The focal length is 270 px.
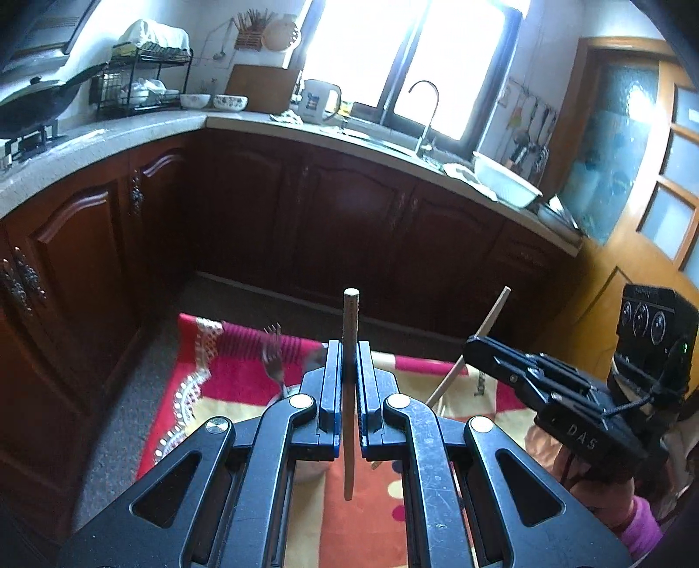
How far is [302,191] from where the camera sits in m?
0.917

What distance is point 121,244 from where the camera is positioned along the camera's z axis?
1.819 feet

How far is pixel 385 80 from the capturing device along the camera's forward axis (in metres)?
1.137

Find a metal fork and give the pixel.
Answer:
[273,354]

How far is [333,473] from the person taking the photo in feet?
1.019

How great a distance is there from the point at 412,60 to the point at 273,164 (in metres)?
0.989

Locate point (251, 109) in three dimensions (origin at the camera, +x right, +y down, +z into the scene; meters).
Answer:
(-0.490, -0.916, 1.119)

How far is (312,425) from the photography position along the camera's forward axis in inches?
2.91

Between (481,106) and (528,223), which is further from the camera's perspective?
(481,106)

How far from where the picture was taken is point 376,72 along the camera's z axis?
1.121m

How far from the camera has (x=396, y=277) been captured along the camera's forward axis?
3.672 feet

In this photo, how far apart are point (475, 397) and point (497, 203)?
74.5cm

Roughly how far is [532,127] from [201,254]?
190.2 centimetres

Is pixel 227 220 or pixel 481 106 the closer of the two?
pixel 227 220

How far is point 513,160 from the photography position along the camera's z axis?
1.122 meters

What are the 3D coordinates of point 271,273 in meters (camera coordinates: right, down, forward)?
(-0.325, -0.056, 1.148)

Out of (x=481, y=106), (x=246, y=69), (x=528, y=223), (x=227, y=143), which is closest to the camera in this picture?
(x=227, y=143)

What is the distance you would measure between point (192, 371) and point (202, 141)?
82.4 centimetres
